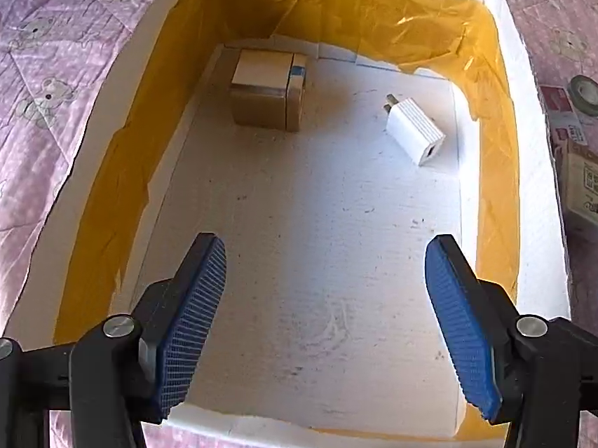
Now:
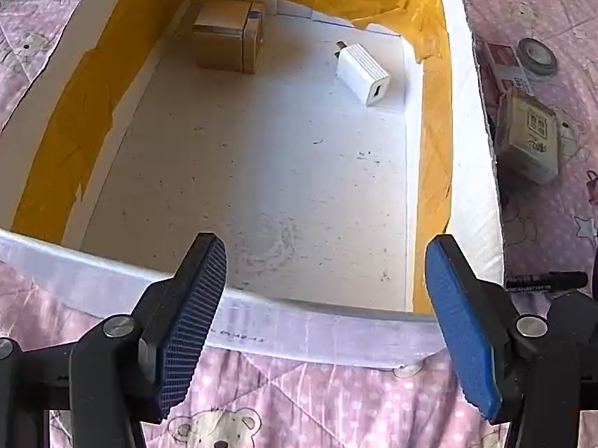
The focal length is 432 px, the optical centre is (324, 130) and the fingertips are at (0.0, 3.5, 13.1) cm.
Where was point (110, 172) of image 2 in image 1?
[148, 249]
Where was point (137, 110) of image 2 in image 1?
[172, 175]
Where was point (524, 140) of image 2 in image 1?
[580, 202]
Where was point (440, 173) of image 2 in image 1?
[501, 248]
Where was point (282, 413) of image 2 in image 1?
out of view
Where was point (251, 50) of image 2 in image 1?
[294, 108]
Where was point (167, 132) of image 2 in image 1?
[206, 202]
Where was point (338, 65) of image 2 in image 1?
[388, 121]
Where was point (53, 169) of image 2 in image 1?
[92, 261]
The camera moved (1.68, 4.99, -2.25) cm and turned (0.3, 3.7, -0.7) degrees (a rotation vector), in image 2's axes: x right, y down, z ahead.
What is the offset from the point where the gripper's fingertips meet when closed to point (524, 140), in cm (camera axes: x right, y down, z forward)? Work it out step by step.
In image 1: (580, 202)
Lens distortion: too large to triangulate
Depth ≈ 31.5 cm
Right of the camera ≈ 15.7 cm
Down from the camera ≈ 0.8 cm
Offset = (right, down, depth) - fingertips = (15.7, 0.8, 31.5) - (0.0, 3.5, 13.1) = (15.7, -2.7, 18.4) cm
Between the fingers? no
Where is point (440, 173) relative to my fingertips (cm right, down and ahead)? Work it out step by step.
In image 1: (501, 248)
Lens distortion: too large to triangulate
Depth ≈ 24.2 cm
Right of the camera ≈ 6.7 cm
Down from the camera ≈ 2.5 cm
Offset = (right, down, depth) - fingertips = (6.7, 2.5, 24.2) - (0.0, 3.5, 13.1) = (6.7, -1.0, 11.1) cm
Between the fingers? no
